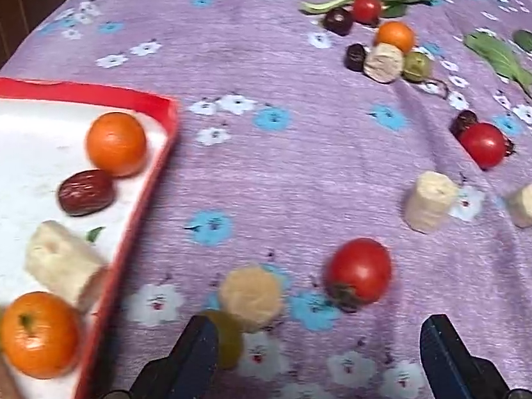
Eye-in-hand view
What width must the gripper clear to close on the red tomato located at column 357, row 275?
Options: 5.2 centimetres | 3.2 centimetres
3.2 centimetres
